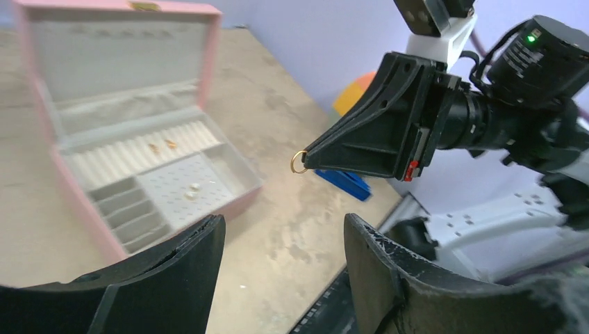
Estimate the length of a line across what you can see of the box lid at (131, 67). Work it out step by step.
Physical size ~ 23.2 cm
Edge pixels: (29, 67), (210, 67)
Apparent size = 210 - 29 = 181 px
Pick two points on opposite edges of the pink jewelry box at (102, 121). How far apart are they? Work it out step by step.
Physical size ~ 23.1 cm
Edge pixels: (46, 135), (206, 97)
Apparent size = sqrt((206 - 46)**2 + (135 - 97)**2) = 164 px
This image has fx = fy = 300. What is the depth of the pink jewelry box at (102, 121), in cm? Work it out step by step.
Distance = focal length * physical size / apparent size = 300 * 23.1 / 164 = 42.3 cm
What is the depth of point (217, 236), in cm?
13.2
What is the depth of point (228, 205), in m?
0.444
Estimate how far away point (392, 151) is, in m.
0.253
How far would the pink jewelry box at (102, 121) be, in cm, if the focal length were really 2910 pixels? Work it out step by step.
Distance = focal length * physical size / apparent size = 2910 * 23.1 / 164 = 409.9 cm
